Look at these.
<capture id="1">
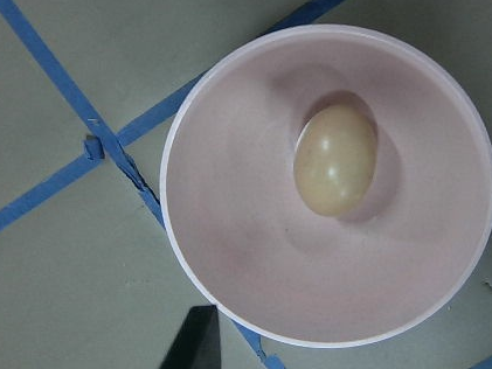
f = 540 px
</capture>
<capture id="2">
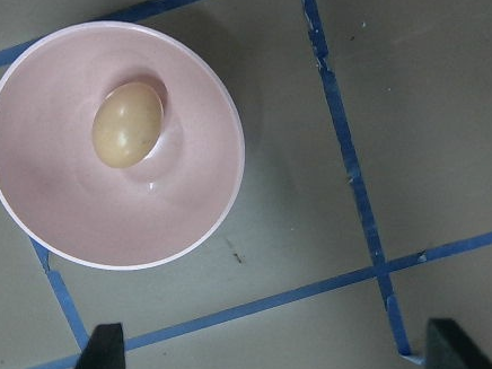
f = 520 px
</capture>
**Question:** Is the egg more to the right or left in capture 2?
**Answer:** left

